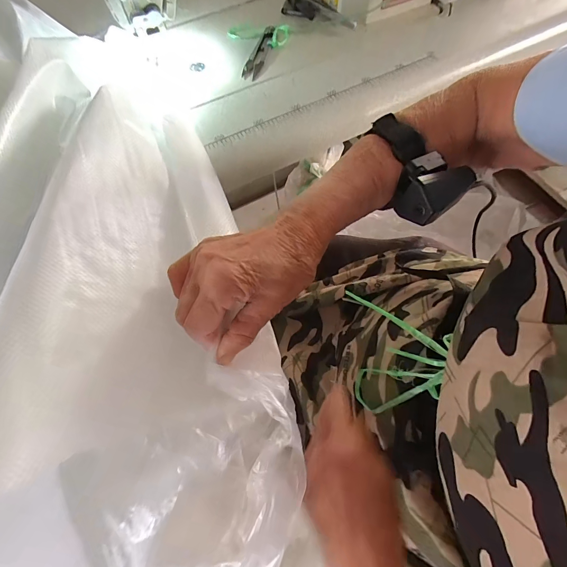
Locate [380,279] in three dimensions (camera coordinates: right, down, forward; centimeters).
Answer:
(12.8, -0.5, 42.8)

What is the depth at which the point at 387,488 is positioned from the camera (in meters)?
0.250

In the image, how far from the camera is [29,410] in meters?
0.170

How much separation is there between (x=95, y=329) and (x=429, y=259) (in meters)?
0.411

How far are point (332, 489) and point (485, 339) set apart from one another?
0.494ft

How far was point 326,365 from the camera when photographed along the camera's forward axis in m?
0.429

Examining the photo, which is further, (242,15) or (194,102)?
(242,15)

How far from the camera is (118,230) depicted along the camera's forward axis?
0.841ft

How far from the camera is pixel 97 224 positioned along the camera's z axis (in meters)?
0.245

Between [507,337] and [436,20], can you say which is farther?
[436,20]

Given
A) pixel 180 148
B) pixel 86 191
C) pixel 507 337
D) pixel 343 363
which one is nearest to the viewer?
pixel 507 337

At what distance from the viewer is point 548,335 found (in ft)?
0.610

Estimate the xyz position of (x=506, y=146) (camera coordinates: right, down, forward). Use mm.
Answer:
(192, -118, 278)

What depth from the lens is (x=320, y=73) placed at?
408mm

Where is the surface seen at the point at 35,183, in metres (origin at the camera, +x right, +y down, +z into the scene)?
(-0.248, -0.100, 0.323)

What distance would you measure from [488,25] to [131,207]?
1.630 ft

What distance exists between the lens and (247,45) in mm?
433

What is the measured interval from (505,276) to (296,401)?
0.273m

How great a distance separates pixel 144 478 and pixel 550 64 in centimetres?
39.4

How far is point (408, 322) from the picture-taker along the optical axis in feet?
1.054

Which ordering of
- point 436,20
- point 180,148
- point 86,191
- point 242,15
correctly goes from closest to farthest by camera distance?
1. point 86,191
2. point 180,148
3. point 436,20
4. point 242,15

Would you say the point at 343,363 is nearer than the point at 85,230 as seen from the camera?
No
